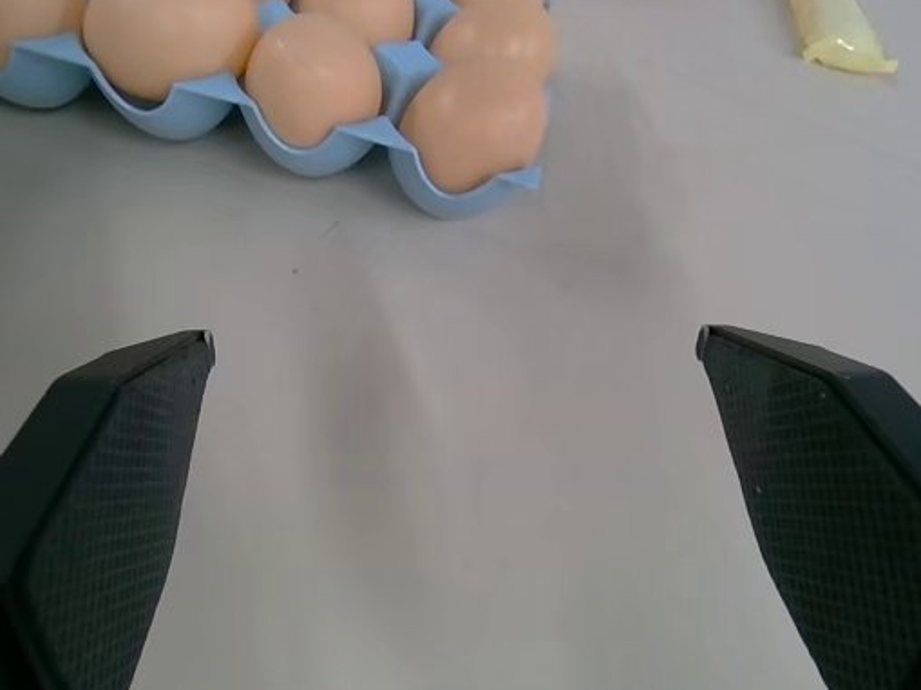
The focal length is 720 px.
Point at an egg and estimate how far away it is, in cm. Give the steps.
Position in the image: (476, 118)
Edges: (417, 146), (543, 93)
Size in the image = √((543 - 417)² + (146 - 93)²) = 137 px
Actual size ≈ 3.7 cm
Depth = focal length × actual size / size in the image = 720 × 3.7 / 137 = 19.4 cm
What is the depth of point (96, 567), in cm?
6.6
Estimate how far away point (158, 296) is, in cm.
17.3
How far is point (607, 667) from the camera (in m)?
0.135
